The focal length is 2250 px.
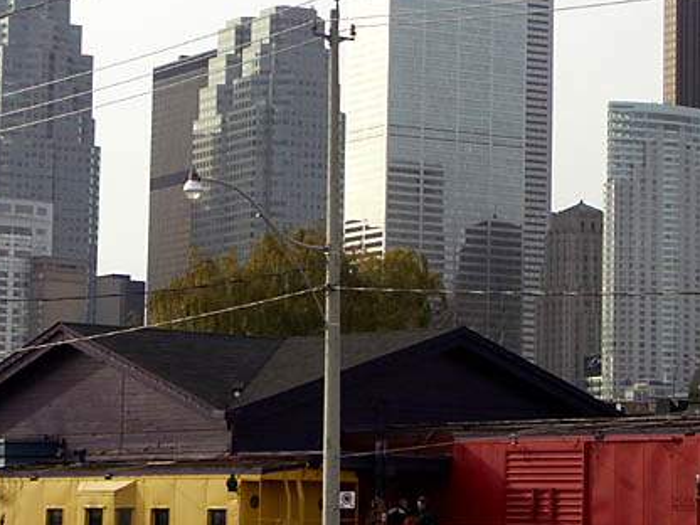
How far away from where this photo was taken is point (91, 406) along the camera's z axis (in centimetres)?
5573

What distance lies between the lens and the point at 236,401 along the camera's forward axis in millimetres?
51415

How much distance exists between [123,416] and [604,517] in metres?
14.1

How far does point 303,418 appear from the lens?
171ft

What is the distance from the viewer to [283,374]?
177 feet

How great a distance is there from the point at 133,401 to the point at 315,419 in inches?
190

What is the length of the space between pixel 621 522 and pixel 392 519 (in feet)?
16.3

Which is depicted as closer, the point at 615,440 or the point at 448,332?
the point at 615,440

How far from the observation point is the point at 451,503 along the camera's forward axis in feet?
162

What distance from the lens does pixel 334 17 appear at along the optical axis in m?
40.1

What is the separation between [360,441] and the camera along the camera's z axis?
165 feet

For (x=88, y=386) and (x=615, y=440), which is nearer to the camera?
(x=615, y=440)

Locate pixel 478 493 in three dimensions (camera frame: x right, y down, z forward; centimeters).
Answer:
(276, 497, 4850)

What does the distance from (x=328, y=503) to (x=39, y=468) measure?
15704 mm

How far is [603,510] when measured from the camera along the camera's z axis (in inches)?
1785

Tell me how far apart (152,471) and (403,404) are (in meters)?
7.10

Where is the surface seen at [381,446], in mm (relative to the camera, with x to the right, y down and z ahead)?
(672, 3976, 48720)

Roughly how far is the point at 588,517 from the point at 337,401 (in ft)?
29.0

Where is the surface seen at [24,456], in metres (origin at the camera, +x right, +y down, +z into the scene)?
(-8.01, 4.78, 55.53)

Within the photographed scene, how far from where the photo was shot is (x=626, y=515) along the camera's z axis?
1768 inches
